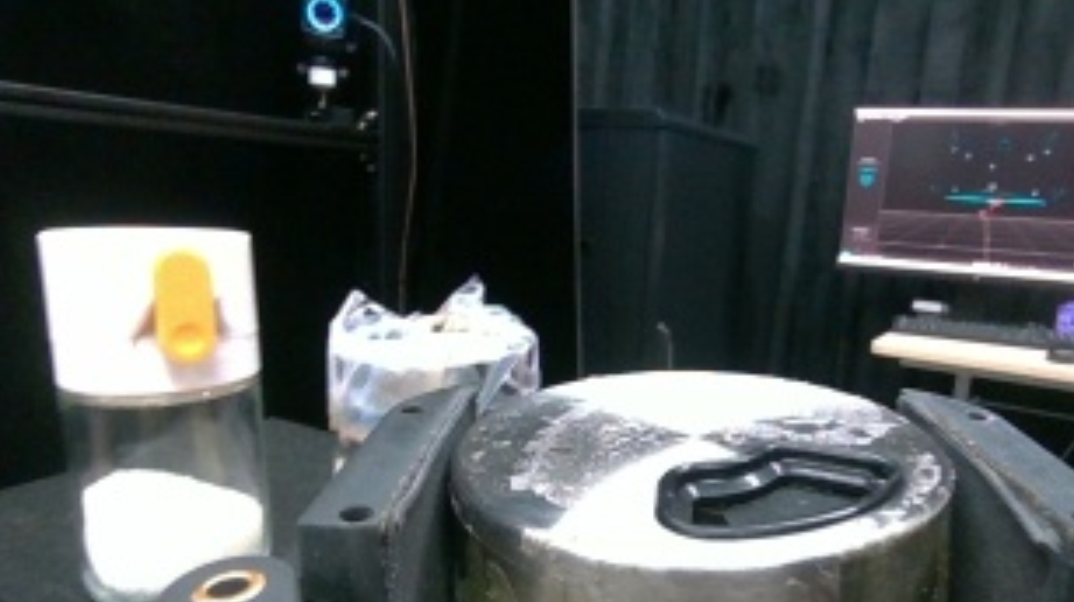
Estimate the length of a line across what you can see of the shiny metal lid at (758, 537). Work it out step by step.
True size ≈ 4.8 cm
Edges: (463, 537), (946, 537)
Size in the image = 946 - 463 = 483 px
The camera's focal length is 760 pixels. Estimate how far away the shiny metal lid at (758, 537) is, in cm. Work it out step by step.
Distance = focal length · true size / size in the image = 760 · 4.8 / 483 = 7.6 cm
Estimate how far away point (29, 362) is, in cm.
104.7
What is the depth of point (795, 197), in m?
2.06
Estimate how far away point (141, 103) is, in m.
1.10
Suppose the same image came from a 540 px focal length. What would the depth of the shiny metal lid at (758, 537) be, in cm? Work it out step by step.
Distance = focal length · true size / size in the image = 540 · 4.8 / 483 = 5.4 cm
